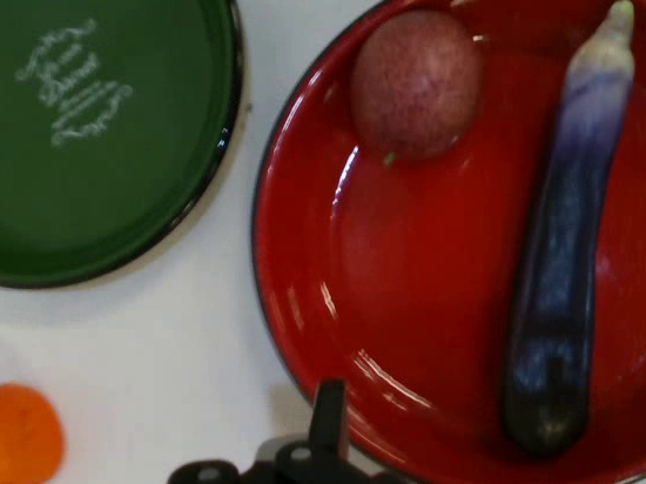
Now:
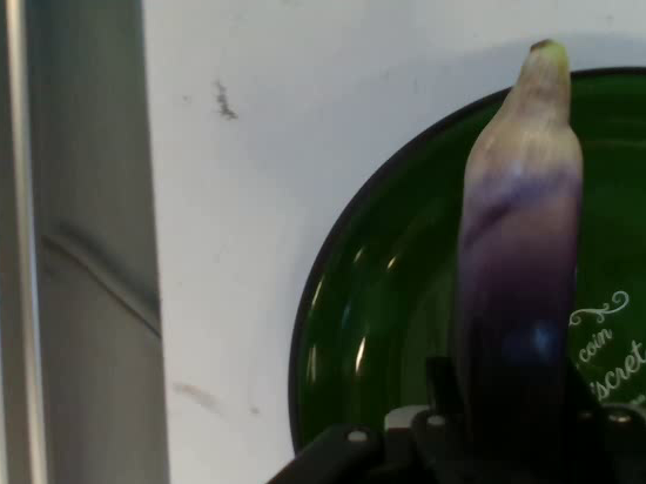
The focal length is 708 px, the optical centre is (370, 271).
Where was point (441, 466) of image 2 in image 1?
on the gripper
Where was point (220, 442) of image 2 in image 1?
out of view
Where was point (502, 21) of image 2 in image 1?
out of view
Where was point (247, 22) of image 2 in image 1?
out of view
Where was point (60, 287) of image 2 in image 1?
out of view
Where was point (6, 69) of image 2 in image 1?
out of view
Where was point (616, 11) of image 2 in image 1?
out of view
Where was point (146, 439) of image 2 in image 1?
out of view
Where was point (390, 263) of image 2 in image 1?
out of view
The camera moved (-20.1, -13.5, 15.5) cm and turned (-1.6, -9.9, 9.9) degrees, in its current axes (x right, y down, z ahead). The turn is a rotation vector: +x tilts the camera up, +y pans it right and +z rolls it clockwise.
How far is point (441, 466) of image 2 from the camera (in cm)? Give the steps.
In image 1: it moves with the camera, so can't triangulate
Depth ≈ 11.5 cm
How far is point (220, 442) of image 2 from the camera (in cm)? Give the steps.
In image 1: out of view, so can't triangulate
Depth ≈ 31.9 cm
